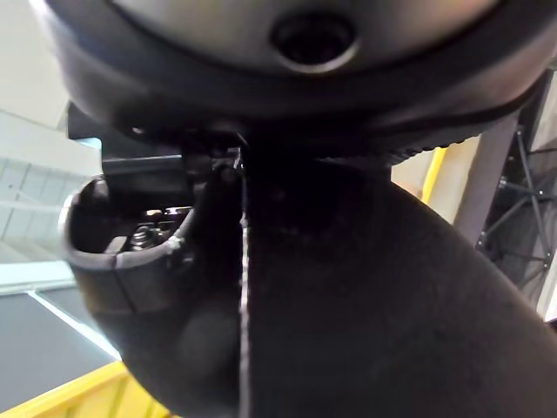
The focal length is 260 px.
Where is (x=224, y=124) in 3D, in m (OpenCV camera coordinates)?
(-0.014, -0.021, 0.061)

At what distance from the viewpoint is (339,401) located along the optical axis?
0.162ft

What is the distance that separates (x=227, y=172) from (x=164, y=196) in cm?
1.9

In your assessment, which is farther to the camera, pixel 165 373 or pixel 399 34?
pixel 165 373

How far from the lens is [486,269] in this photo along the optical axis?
6.7 centimetres

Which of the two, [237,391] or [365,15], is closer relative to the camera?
[365,15]

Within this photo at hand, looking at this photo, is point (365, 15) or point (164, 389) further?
point (164, 389)

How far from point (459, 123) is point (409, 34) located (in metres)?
0.027

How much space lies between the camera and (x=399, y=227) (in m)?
0.070

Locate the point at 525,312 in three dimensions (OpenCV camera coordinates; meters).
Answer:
(0.056, 0.023, 0.060)

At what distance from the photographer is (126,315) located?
6.2cm

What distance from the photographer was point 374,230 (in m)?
0.069

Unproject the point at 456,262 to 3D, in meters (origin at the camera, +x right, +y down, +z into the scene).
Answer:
(0.043, 0.012, 0.066)

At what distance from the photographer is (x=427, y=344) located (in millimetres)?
53

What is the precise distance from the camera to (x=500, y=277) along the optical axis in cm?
6.7

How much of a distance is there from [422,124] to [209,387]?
8.2cm

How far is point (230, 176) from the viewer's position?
0.075m

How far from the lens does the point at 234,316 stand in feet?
0.206

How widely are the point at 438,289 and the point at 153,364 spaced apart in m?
0.072

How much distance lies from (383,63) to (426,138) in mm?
24

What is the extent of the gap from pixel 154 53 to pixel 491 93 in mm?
71
